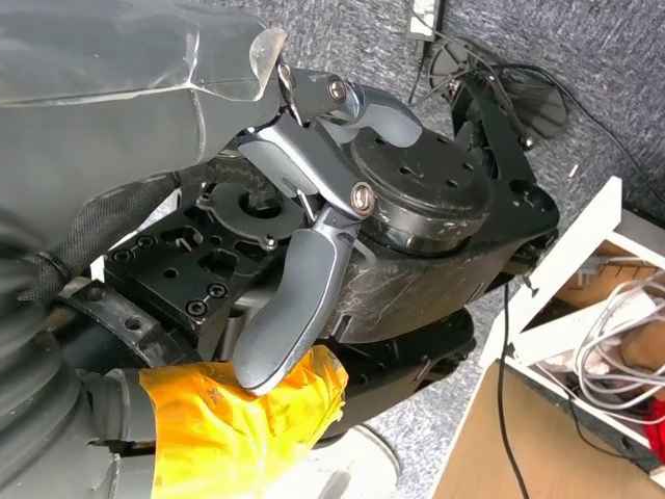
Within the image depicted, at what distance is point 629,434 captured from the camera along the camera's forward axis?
0.825 metres

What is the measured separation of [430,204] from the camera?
0.276 meters

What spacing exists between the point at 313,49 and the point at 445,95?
29.7cm

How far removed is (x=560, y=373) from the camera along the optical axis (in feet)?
2.679

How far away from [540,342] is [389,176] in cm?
64.2

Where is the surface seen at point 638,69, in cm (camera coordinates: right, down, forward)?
(43.9, -25.9, 62.5)

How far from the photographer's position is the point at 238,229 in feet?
0.839

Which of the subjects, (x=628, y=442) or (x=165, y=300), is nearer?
(x=165, y=300)

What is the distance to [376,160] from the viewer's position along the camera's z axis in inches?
11.30

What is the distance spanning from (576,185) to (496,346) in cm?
34.1

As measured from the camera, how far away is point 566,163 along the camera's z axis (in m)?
0.736

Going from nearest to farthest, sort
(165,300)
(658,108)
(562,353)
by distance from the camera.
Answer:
(165,300)
(658,108)
(562,353)

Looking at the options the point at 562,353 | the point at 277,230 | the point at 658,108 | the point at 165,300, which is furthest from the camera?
the point at 562,353

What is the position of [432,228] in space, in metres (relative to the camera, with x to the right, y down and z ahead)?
(0.063, -0.013, 0.280)

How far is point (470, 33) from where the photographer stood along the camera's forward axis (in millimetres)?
720

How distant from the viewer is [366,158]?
28.8 cm

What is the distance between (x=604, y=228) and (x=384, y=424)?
0.984m

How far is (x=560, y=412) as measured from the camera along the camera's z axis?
99.1cm

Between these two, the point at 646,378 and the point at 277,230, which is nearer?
the point at 277,230

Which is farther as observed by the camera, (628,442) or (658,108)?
(628,442)

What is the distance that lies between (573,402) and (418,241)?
2.692ft

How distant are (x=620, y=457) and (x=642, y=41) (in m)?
0.828

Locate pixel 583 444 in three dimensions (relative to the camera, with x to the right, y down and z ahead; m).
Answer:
(0.538, 0.418, 0.945)
